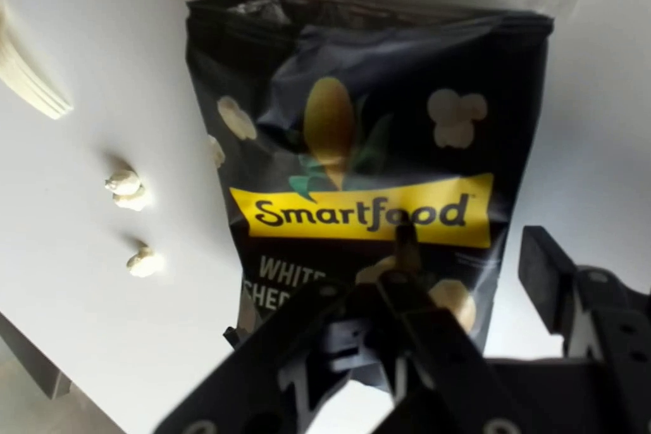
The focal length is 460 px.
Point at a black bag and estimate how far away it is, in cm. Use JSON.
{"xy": [354, 124], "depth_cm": 14.1}
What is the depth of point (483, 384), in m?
0.08
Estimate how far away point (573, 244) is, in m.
0.17
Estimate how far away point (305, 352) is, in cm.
9.8
